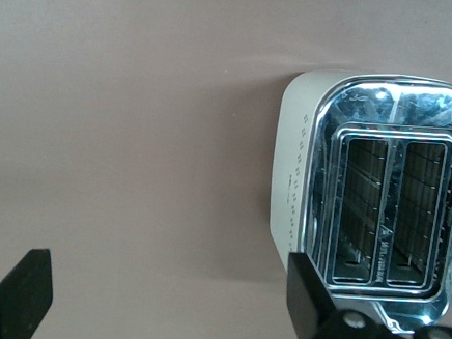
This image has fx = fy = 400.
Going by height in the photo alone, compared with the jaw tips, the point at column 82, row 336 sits lower.
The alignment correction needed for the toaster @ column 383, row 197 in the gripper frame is 17.8 cm right and 3.8 cm down.
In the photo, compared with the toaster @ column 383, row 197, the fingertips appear lower.
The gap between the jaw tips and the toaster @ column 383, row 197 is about 26.5 cm.
